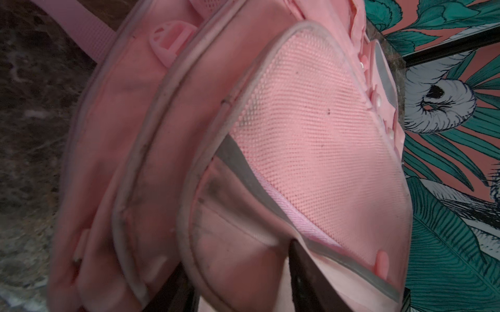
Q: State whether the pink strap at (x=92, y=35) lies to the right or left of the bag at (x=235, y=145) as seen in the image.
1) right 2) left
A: 2
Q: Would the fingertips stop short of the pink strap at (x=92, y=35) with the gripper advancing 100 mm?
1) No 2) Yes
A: 1
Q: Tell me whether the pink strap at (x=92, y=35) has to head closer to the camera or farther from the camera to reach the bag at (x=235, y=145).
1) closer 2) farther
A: 1
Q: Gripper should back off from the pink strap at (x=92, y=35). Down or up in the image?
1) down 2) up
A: 1
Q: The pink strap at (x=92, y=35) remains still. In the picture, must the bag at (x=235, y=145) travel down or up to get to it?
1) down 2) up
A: 2
